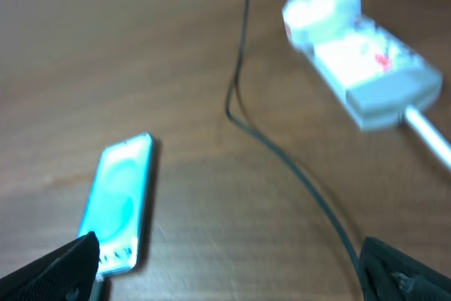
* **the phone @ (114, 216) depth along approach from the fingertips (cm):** 12.4
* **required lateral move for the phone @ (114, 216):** left
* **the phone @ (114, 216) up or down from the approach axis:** down
